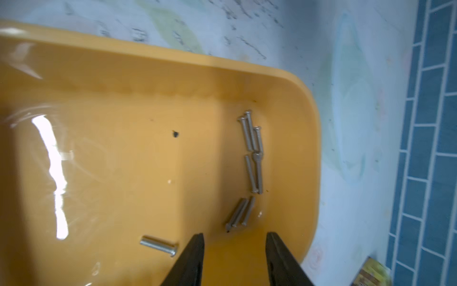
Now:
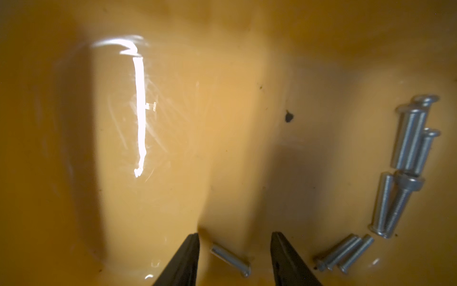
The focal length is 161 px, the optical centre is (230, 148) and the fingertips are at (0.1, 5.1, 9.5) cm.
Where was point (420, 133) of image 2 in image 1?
[253, 129]
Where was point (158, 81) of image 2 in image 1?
[75, 125]
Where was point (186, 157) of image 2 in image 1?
[107, 172]
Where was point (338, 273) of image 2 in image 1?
[241, 227]
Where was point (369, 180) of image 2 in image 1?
[238, 161]
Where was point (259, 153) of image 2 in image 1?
[162, 158]
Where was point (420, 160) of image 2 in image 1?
[259, 143]
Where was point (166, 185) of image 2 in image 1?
[93, 197]
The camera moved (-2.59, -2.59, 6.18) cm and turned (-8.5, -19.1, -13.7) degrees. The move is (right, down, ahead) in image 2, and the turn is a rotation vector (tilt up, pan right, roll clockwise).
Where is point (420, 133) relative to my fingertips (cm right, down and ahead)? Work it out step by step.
In image 1: (253, 129)
Lens distortion: small
Corrected for the turn = (253, 129) rotated by (8.5, 19.1, 13.7) degrees = (322, 114)
Shift in x = 322 - 420 = -98 px
Pixels from centre = 322 - 230 = 92 px
Depth = (focal length · move right - pixels from centre · move ahead) / shift = (161 · (-2.59) - 92 · 6.18) / (-98) = (-416.99 - 568.56) / (-98) = -985.55 / (-98) = 10.1 cm
Right of the camera = (x - centre x) · depth / focal length = (420 - 230) · 10.1 / 161 = 11.9 cm
Down from the camera = (y - centre y) · depth / focal length = (133 - 148) · 10.1 / 161 = -0.9 cm
From the fingertips = (right, down, depth) - fingertips = (11.9, -0.9, 10.1) - (0.1, 5.1, 9.5) = (11.8, -6.0, 0.6) cm
Between the fingers? no
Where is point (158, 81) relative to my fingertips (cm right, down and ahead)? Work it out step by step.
In image 1: (75, 125)
Lens distortion: small
Corrected for the turn = (75, 125) rotated by (8.5, 19.1, 13.7) degrees = (161, 83)
Shift in x = 161 - 158 = 3 px, too small to triangulate
Depth ≈ 7.7 cm
Right of the camera ≈ -3.5 cm
Down from the camera ≈ -3.0 cm
From the fingertips = (right, down, depth) - fingertips = (-3.5, -3.0, 7.7) - (0.1, 5.1, 9.5) = (-3.6, -8.1, -1.8) cm
Between the fingers? no
